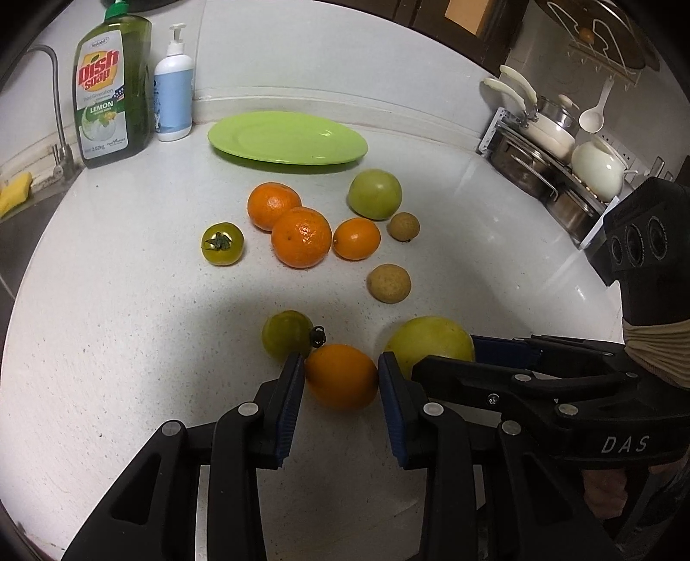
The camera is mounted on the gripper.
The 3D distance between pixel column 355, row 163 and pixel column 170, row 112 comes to 28 cm.
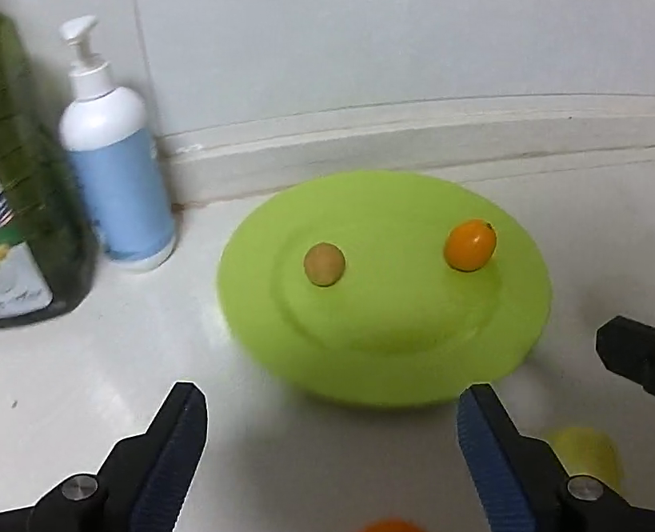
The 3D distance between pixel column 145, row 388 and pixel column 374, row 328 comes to 15 cm.
